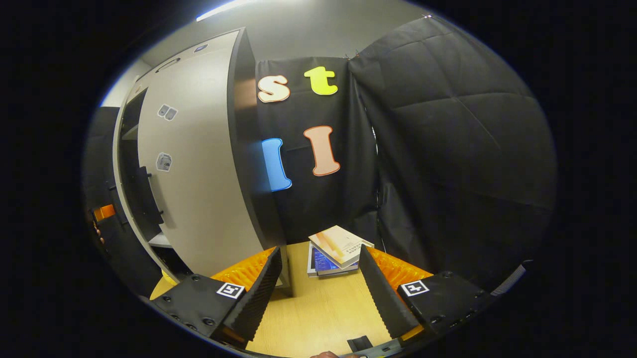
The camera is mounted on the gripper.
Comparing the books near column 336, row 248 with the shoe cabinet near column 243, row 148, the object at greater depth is the books.
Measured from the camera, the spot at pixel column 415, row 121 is 50.6 cm away.
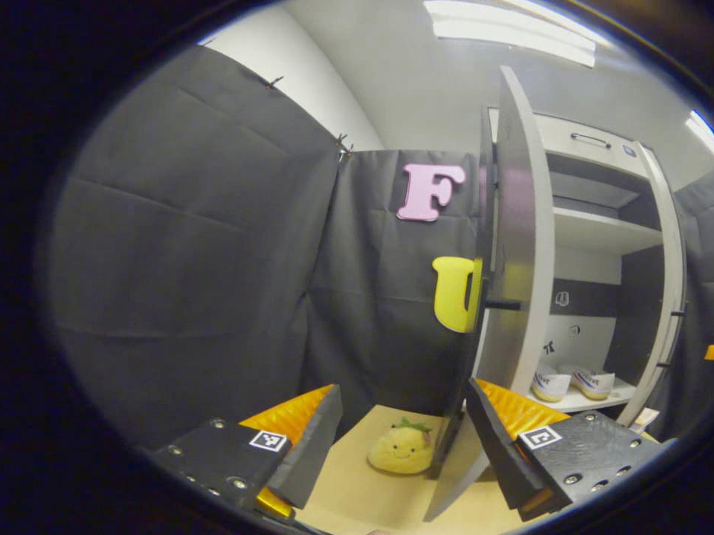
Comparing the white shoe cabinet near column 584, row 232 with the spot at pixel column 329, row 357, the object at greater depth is the spot at pixel column 329, row 357.
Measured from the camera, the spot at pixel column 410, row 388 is 88.5 cm away.
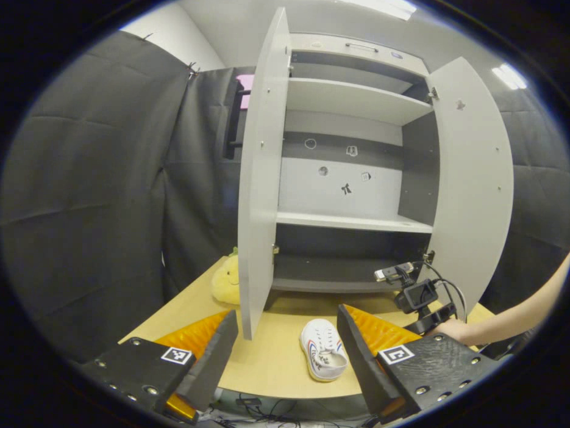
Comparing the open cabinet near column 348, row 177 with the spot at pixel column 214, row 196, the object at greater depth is the spot at pixel column 214, row 196.
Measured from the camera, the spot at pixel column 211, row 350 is 8.0 cm away.
